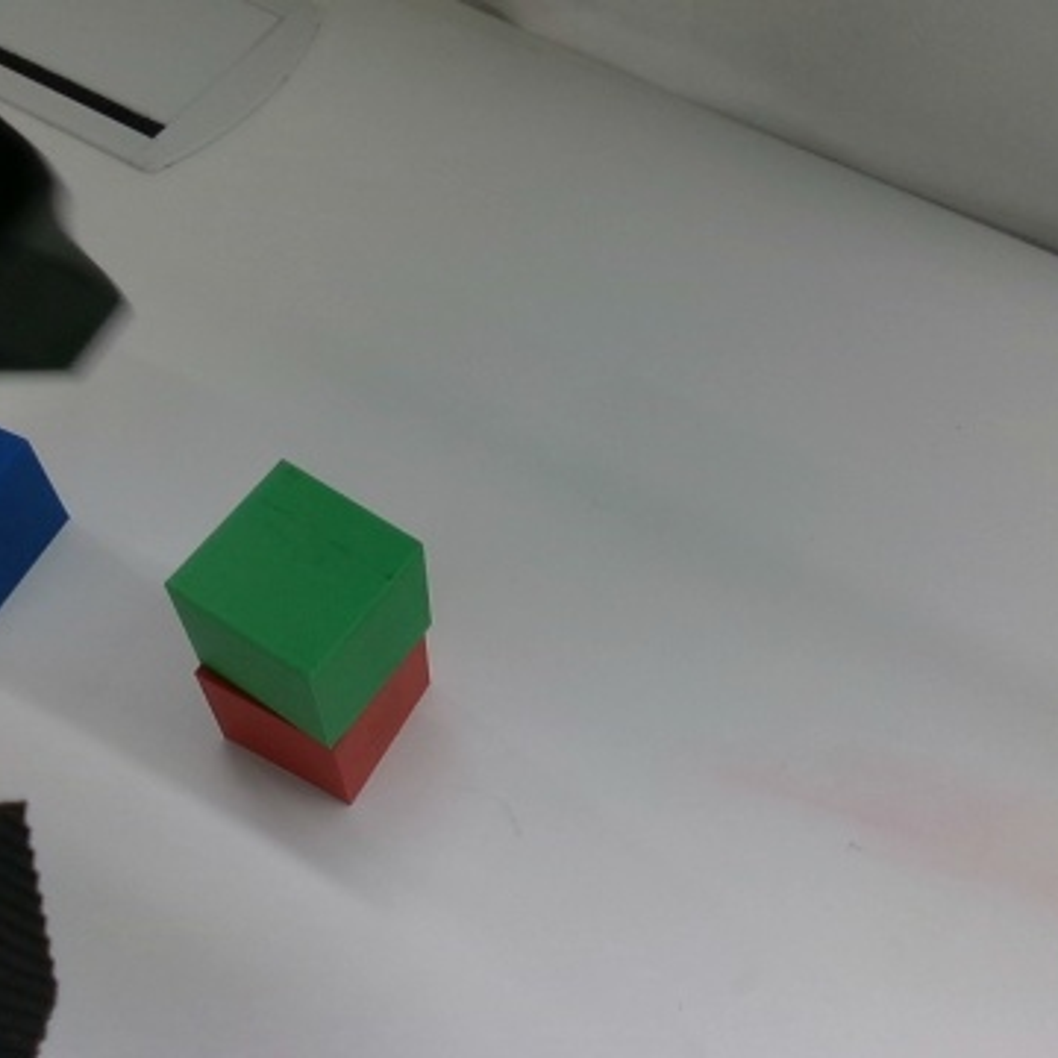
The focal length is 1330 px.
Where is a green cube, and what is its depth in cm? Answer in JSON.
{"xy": [301, 586], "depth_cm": 36.4}
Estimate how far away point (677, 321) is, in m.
0.547
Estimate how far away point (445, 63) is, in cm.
61.6
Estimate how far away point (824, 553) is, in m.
0.493
